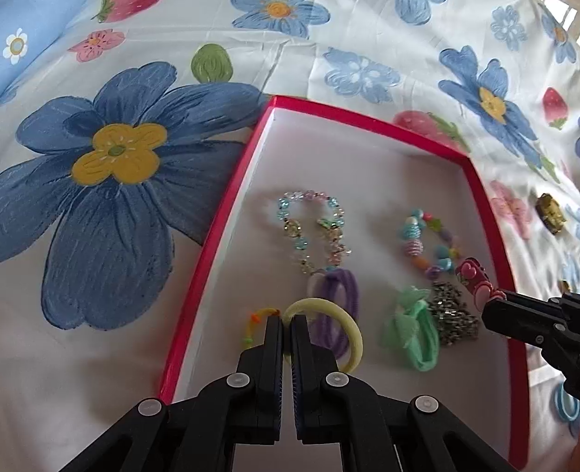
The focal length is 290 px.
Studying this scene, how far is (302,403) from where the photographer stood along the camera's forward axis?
0.07 m

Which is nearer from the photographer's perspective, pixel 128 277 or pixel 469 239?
pixel 128 277

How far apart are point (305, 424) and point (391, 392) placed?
108mm

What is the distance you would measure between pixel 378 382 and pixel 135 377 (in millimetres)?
135

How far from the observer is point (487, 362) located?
0.16 meters

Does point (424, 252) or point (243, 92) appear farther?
point (243, 92)

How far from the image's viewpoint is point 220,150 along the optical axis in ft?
0.73

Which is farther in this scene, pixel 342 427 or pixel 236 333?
pixel 236 333

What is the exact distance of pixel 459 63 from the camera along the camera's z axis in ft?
1.33

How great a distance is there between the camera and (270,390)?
0.07 meters

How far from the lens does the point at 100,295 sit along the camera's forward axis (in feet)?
0.47

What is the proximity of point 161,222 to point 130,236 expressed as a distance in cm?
2.3

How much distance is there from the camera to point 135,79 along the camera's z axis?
0.25 m

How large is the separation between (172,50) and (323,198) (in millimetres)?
273

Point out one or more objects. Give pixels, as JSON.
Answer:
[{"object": "yellow hair tie", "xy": [351, 328]}]

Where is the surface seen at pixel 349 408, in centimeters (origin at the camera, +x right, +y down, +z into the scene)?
(1.5, 4.3, 6.3)

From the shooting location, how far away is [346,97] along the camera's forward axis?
324 mm

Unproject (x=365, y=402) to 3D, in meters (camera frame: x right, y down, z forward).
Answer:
(0.020, 0.043, 0.065)
